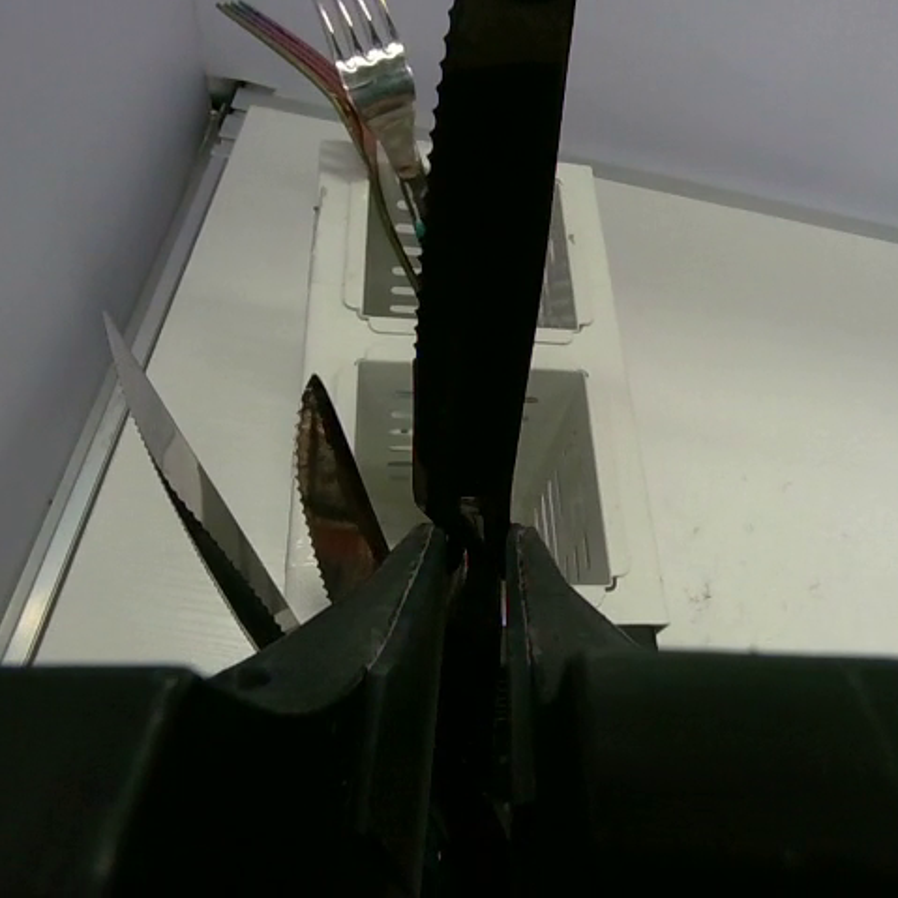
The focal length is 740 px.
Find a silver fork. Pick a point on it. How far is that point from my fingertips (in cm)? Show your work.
Where the fingertips would meet: at (471, 543), depth ≈ 14.9 cm
Silver fork: at (366, 45), depth ≈ 24.8 cm
Ahead = object depth - fingertip depth = 24.8 - 14.9 = 9.9 cm
Right of the fingertips ≈ -4.0 cm
Down from the fingertips ≈ -15.8 cm
Total distance = sqrt(ahead^2 + right^2 + down^2) = sqrt(9.9^2 + (-4.0)^2 + (-15.8)^2) = 19.1 cm
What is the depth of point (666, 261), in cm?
46.2
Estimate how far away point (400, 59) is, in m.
0.25
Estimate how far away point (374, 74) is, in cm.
24.9
